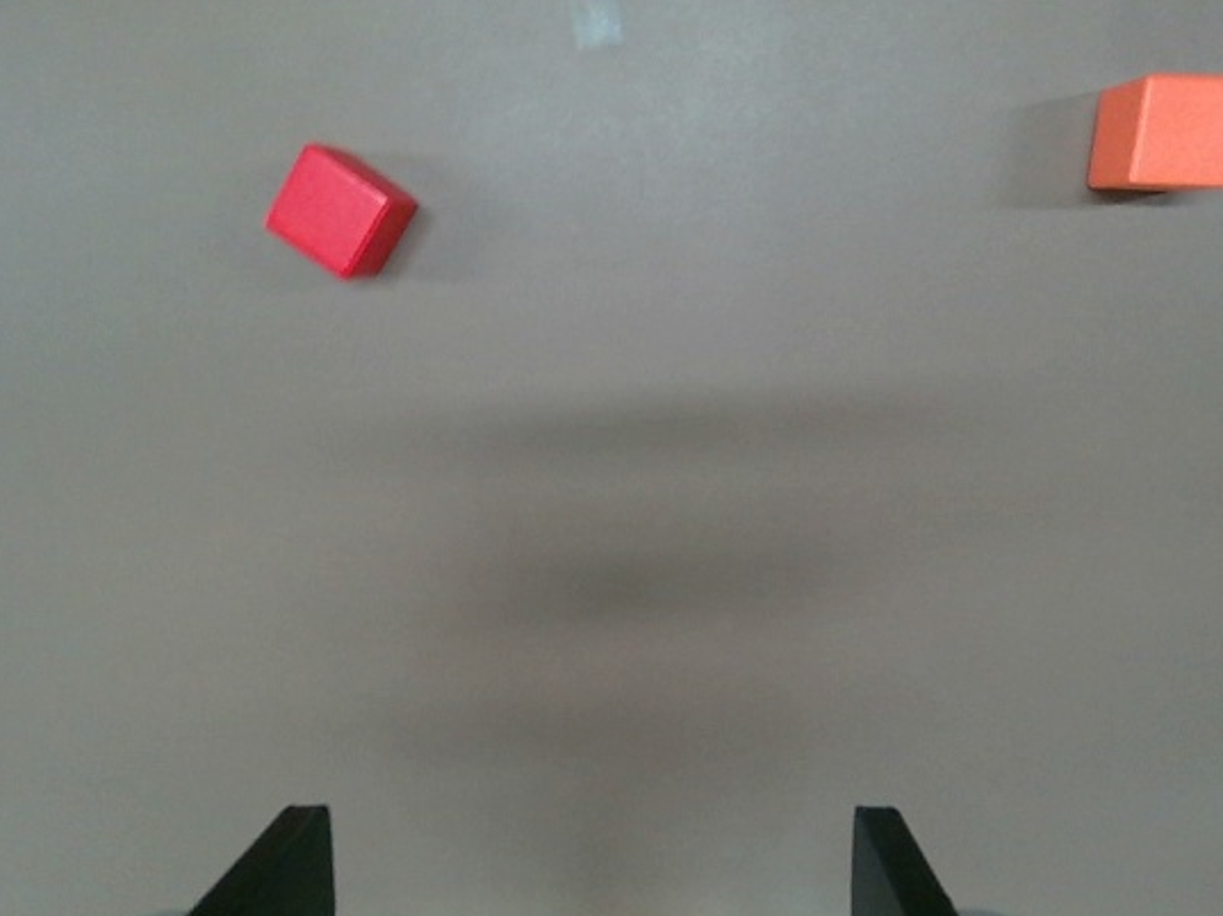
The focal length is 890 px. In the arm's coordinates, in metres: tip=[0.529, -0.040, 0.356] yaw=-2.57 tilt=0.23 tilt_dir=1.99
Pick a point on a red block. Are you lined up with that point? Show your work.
Red block: at (342, 210)
Spot straight below the gripper: (653, 405)
Error right in the image ≈ -0.148 m
Error up in the image ≈ 0.110 m
Image right, in the arm's axes = (cos(yaw), sin(yaw)) = (cos(-2.57), sin(-2.57)) = (-0.841, -0.541)
Image up, in the arm's axes = (-sin(yaw), cos(yaw)) = (0.541, -0.841)
Move = error right × image right + error up × image up = -0.148 × (-0.841, -0.541) + 0.110 × (0.541, -0.841) = (0.184, -0.012) m
Goal = tip + move = (0.529, -0.040) + (0.184, -0.012) = (0.713, -0.052) m
Length of the move = √(0.184² + (-0.012)²) = 0.184 m
Lined up (within 0.02 m)? 0.184 ≥ 0.02, so no
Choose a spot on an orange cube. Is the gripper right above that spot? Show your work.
Orange cube: at (1167, 133)
Spot straight below the gripper: (653, 405)
Error right in the image ≈ 0.249 m
Error up in the image ≈ 0.138 m
Image right, in the arm's axes = (cos(yaw), sin(yaw)) = (cos(-2.57), sin(-2.57)) = (-0.841, -0.541)
Image up, in the arm's axes = (-sin(yaw), cos(yaw)) = (0.541, -0.841)
Move = error right × image right + error up × image up = 0.249 × (-0.841, -0.541) + 0.138 × (0.541, -0.841) = (-0.135, -0.251) m
Goal = tip + move = (0.529, -0.040) + (-0.135, -0.251) = (0.394, -0.291) m
Length of the move = √((-0.135)² + (-0.251)²) = 0.285 m
Lined up (within 0.02 m)? 0.285 ≥ 0.02, so no
